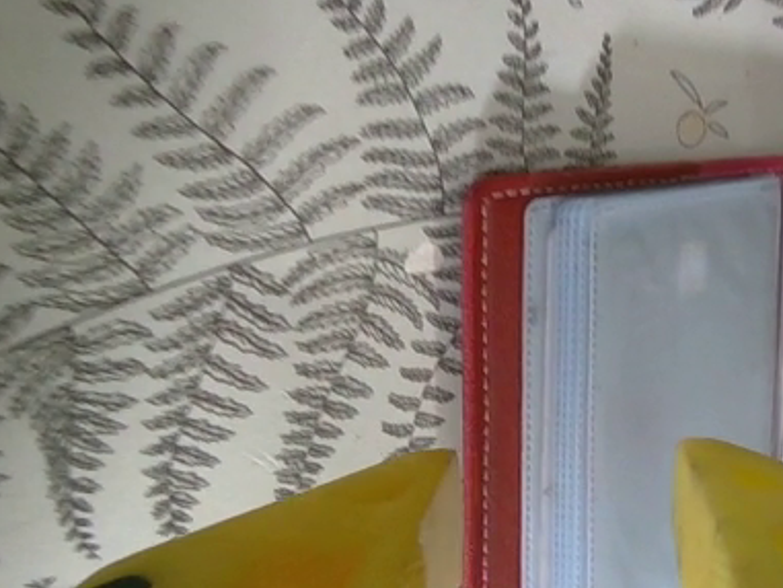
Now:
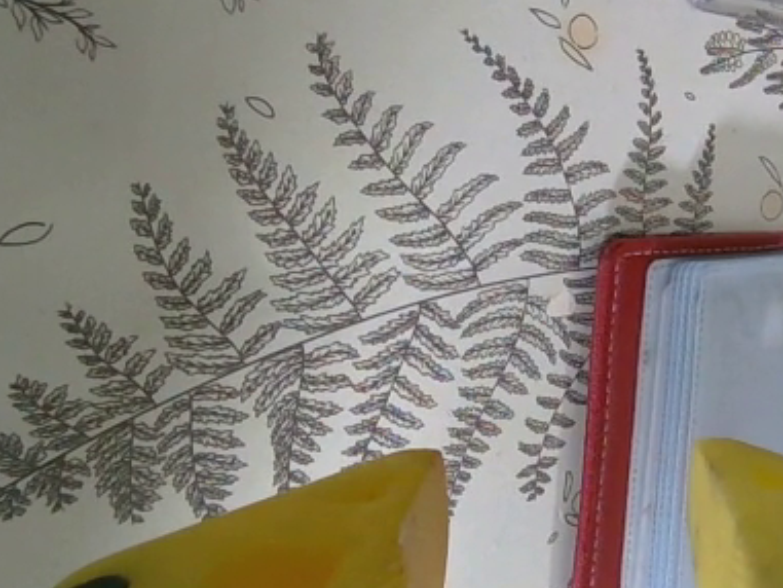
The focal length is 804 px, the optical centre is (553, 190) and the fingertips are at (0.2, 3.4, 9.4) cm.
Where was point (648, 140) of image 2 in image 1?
[523, 57]
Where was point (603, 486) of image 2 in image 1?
[488, 467]
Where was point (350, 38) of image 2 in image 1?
out of view
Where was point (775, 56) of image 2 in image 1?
out of view
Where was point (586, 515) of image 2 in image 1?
[471, 501]
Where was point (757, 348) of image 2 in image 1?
[672, 296]
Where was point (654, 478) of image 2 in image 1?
[552, 454]
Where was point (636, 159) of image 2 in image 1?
[508, 80]
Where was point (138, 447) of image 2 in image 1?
out of view
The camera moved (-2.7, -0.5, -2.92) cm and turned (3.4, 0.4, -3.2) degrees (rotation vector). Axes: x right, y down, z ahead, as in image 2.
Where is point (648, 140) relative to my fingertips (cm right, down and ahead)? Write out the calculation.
Same point in image 1: (523, 57)
Lens distortion: small
Corrected for the turn = (523, 57) rotated by (-3.4, -0.4, 3.2) degrees = (524, 104)
Shift in x = 524 − 648 = -124 px
Pixels from centre = 524 − 553 = -29 px
Depth = (focal length × move right − pixels from centre × move ahead) ÷ shift = (804 × (-2.7) − (-29) × (-2.92)) ÷ (-124) = (-2170.8 − 84.68) ÷ (-124) = -2255.48 ÷ (-124) = 18.2 cm
Right of the camera = (x − centre x) × depth ÷ focal length = (648 − 553) × 18.2 ÷ 804 = 2.2 cm
Down from the camera = (y − centre y) × depth ÷ focal length = (140 − 190) × 18.2 ÷ 804 = -1.1 cm
Offset = (right, down, depth) − fingertips = (2.2, -1.1, 18.2) − (0.2, 3.4, 9.4) = (2.0, -4.5, 8.8) cm
If I closed now, would that point be between the fingertips? no
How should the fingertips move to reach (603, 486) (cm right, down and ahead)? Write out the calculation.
Same point in image 1: (488, 467)
Lens distortion: small
Corrected for the turn = (488, 467) rotated by (-3.4, -0.4, 3.2) degrees = (464, 517)
Shift in x = 464 − 603 = -139 px
Pixels from centre = 464 − 553 = -89 px
Depth = (focal length × move right − pixels from centre × move ahead) ÷ shift = (804 × (-2.7) − (-89) × (-2.92)) ÷ (-139) = (-2170.8 − 259.88) ÷ (-139) = -2430.68 ÷ (-139) = 17.5 cm
Right of the camera = (x − centre x) × depth ÷ focal length = (603 − 553) × 17.5 ÷ 804 = 1.1 cm
Down from the camera = (y − centre y) × depth ÷ focal length = (486 − 190) × 17.5 ÷ 804 = 6.4 cm
Offset = (right, down, depth) − fingertips = (1.1, 6.4, 17.5) − (0.2, 3.4, 9.4) = (0.9, 3.0, 8.1) cm
If I closed now, would that point be between the fingertips? no
